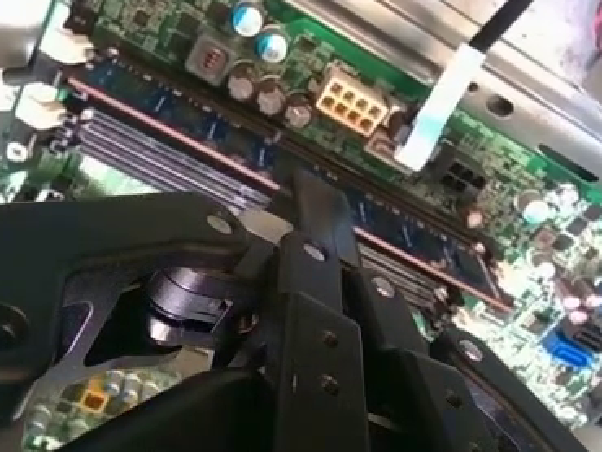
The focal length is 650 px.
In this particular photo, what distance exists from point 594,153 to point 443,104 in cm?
6.9

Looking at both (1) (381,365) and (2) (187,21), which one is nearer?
(1) (381,365)

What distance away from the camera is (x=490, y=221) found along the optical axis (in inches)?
8.36

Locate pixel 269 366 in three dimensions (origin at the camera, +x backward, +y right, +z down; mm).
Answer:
(-85, -4, 19)

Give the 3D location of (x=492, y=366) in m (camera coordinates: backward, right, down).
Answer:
(-0.114, 0.034, 0.025)

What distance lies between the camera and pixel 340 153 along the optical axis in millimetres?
197

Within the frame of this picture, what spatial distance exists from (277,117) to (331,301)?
0.301 ft

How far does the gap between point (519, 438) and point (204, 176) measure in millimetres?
121

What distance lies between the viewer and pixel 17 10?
0.602 feet

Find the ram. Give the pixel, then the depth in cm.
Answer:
(157, 106), 16.3 cm

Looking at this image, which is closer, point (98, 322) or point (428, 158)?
point (98, 322)

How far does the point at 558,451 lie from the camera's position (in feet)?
0.32

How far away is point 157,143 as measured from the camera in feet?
0.62

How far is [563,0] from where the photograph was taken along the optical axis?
0.19m

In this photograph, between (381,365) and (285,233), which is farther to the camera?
(285,233)

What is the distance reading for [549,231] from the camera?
0.698 feet

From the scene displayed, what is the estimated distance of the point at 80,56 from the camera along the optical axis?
16.7cm

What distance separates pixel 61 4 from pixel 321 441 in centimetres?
14.5
